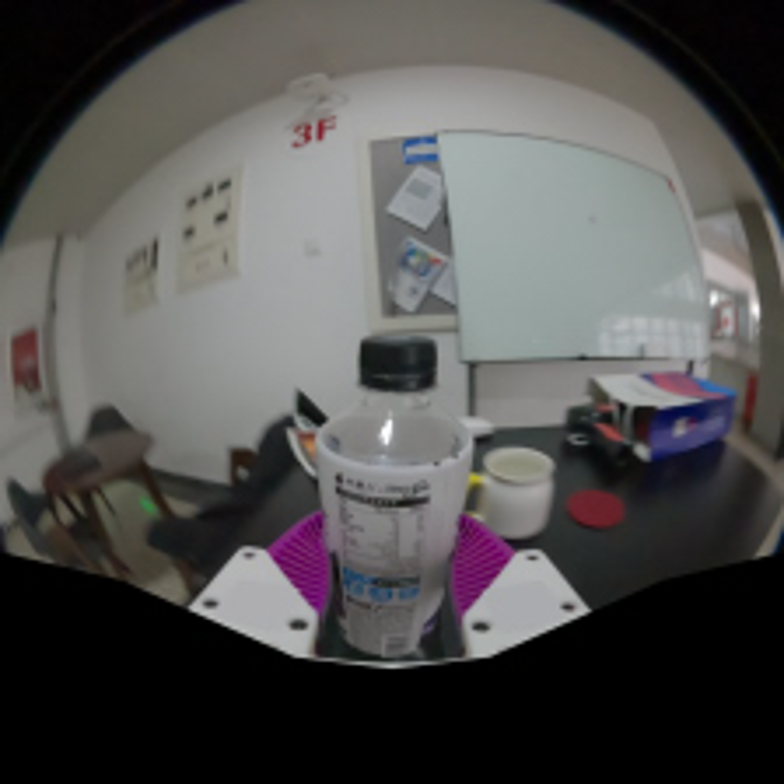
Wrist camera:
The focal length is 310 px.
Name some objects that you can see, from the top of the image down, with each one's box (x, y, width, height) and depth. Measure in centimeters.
whiteboard: [438, 133, 269, 227], 81.5 cm
bulletin board: [360, 133, 98, 199], 115.8 cm
white paper sheet: [388, 168, 56, 63], 118.9 cm
white paper sheet: [392, 238, 56, 74], 126.8 cm
white paper sheet: [430, 259, 28, 45], 126.8 cm
black chair: [147, 416, 151, 176], 52.5 cm
white mug: [472, 448, 84, 91], 29.2 cm
red round coaster: [567, 490, 59, 38], 31.9 cm

